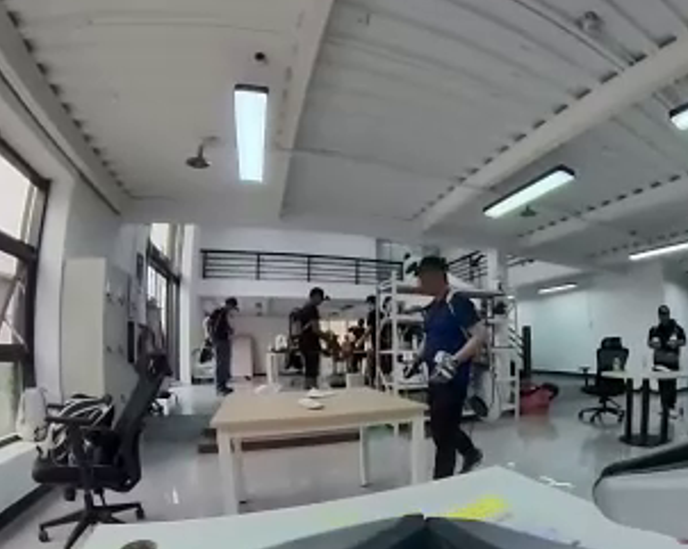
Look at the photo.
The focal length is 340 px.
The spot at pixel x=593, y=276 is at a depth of 15.2 ft.
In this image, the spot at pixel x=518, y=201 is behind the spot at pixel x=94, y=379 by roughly 1.9 ft.
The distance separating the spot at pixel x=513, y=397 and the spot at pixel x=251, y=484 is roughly 12.0 ft.
